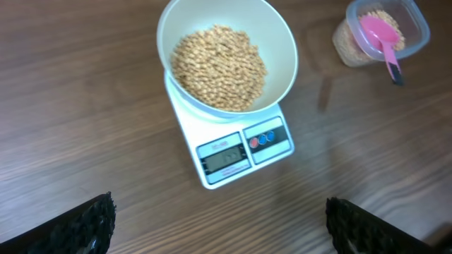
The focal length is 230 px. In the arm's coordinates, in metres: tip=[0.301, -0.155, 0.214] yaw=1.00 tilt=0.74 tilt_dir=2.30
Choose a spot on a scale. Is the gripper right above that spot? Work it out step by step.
Scale: pixel (237, 144)
Where the gripper would land: (185, 192)
Gap right in the picture ≈ 0.069 m
Gap up in the picture ≈ 0.067 m
Picture right, in the arm's axes = (cos(yaw), sin(yaw)) = (cos(1.00), sin(1.00)) = (0.540, 0.841)
Picture up, in the arm's axes = (-sin(yaw), cos(yaw)) = (-0.841, 0.540)
Move = gap right * picture right + gap up * picture up = 0.069 * (0.540, 0.841) + 0.067 * (-0.841, 0.540) = (-0.019, 0.094) m
New position = tip + move = (0.301, -0.155) + (-0.019, 0.094) = (0.282, -0.061) m
Length of the move = sqrt((-0.019)^2 + 0.094^2) = 0.096 m
Lined up (within 0.02 m)? 0.096 >= 0.02, so no
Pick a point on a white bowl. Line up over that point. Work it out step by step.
White bowl: pixel (250, 16)
Where the gripper would land: (185, 192)
Gap right in the picture ≈ 0.071 m
Gap up in the picture ≈ 0.234 m
Picture right, in the arm's axes = (cos(yaw), sin(yaw)) = (cos(1.00), sin(1.00)) = (0.540, 0.841)
Picture up, in the arm's axes = (-sin(yaw), cos(yaw)) = (-0.841, 0.540)
Move = gap right * picture right + gap up * picture up = 0.071 * (0.540, 0.841) + 0.234 * (-0.841, 0.540) = (-0.158, 0.186) m
New position = tip + move = (0.301, -0.155) + (-0.158, 0.186) = (0.143, 0.031) m
Length of the move = sqrt((-0.158)^2 + 0.186^2) = 0.244 m
Already lined up (within 0.02 m)? 0.244 >= 0.02, so no
